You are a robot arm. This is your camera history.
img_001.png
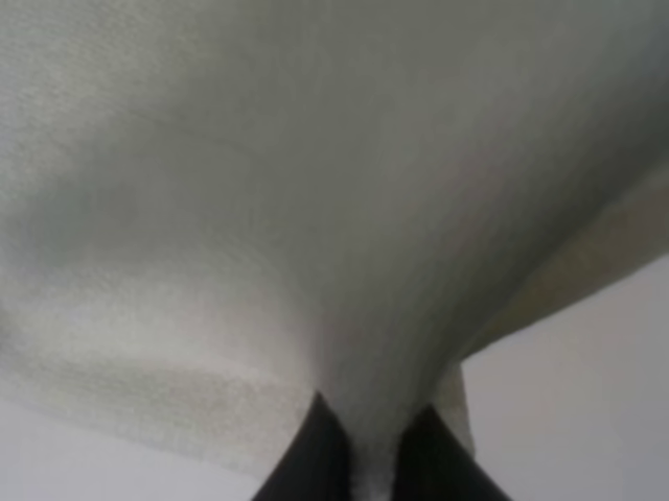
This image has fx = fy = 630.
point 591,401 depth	0.16 m
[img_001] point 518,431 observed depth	0.16 m
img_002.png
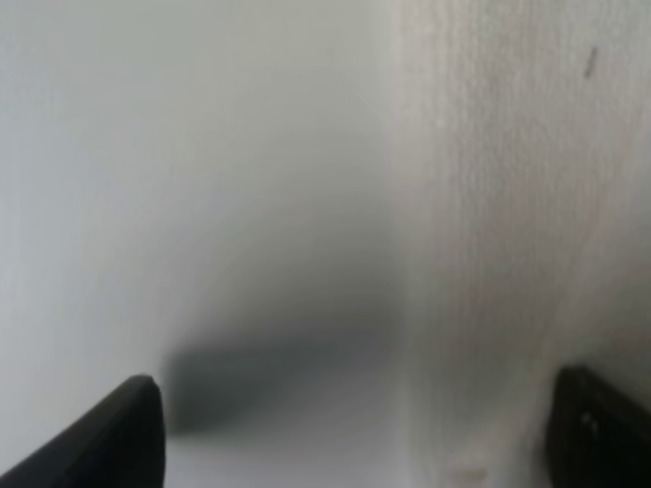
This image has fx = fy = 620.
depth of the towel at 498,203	0.11 m
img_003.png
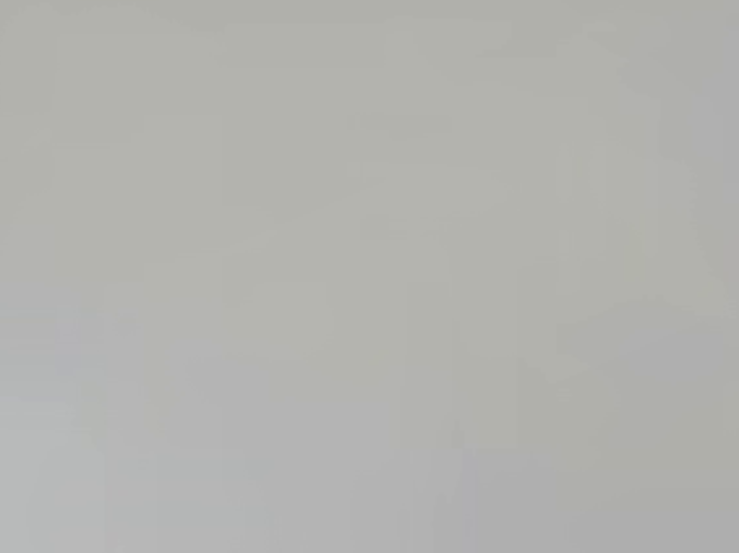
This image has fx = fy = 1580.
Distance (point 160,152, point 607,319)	0.13 m
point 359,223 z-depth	0.43 m
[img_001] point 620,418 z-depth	0.16 m
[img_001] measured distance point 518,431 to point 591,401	0.02 m
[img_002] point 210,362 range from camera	0.12 m
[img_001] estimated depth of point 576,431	0.16 m
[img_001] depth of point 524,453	0.17 m
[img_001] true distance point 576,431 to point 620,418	0.01 m
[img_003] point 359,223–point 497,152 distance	0.04 m
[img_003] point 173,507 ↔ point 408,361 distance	0.07 m
